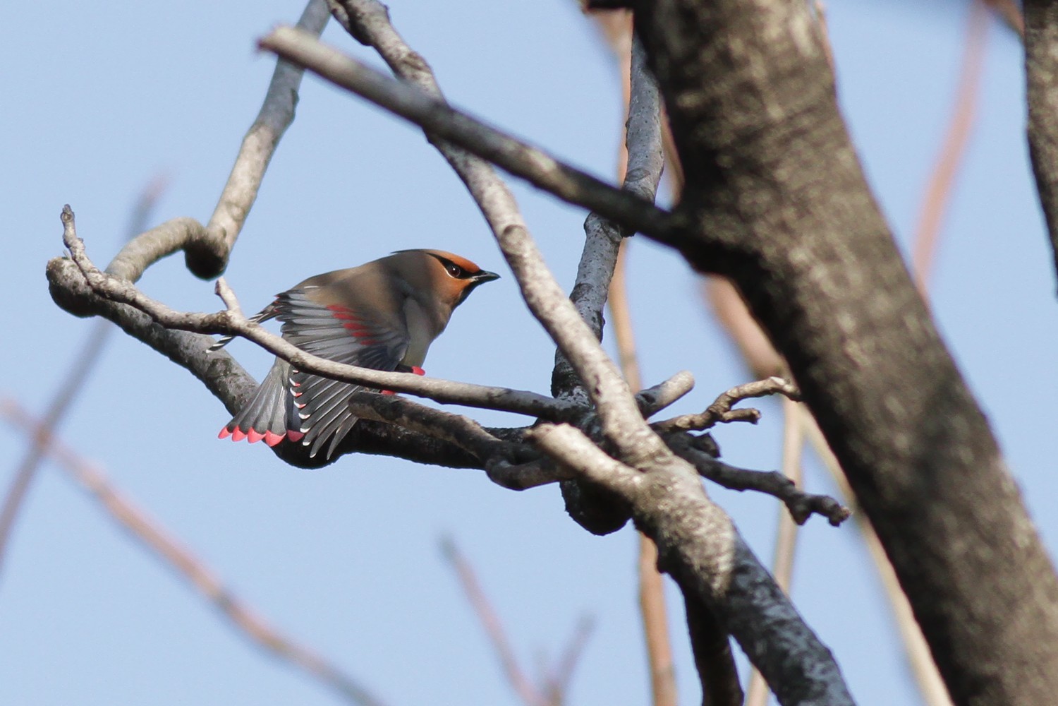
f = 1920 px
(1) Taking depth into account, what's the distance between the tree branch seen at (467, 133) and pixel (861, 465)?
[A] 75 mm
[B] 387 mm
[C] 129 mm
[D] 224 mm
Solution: D
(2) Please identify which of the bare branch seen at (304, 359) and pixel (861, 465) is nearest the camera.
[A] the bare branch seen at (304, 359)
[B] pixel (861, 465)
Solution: B
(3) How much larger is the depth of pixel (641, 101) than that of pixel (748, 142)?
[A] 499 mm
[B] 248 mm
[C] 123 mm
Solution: A
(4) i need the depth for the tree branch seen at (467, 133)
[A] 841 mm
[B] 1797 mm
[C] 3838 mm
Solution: A
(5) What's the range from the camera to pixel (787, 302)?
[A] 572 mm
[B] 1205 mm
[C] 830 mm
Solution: C
